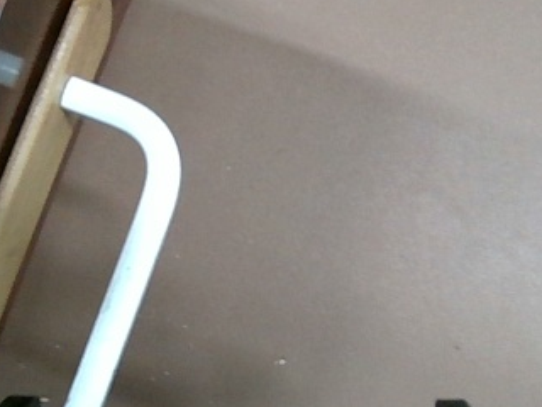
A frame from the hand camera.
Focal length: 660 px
Question: Okay, the bar located at (122, 282) versus the spot at pixel (187, 144): which one's closer to the camera?
Answer: bar located at (122, 282)

Question: Okay, the spot at pixel (51, 187) versus the spot at pixel (380, 178): which one's closer to the camera?
Answer: spot at pixel (51, 187)

Question: Okay, the spot at pixel (73, 245) versus the spot at pixel (61, 124): which one's closer to the camera?
Answer: spot at pixel (61, 124)

Question: Is the spot at pixel (9, 265) in excess of 9.9 in from the lens? True or false?
Answer: false

Question: What distance is the spot at pixel (88, 397) from the camera at, in inches? Just the number.
Answer: 5.6

Question: Between the bar located at (122, 282) and the spot at pixel (51, 187), what's the distance, in inches? Just the number.
Answer: 2.0

Question: Find the real distance, not the image one, between the spot at pixel (73, 245) and the spot at pixel (88, 397). I need it in inches. Just the number.
Answer: 6.0

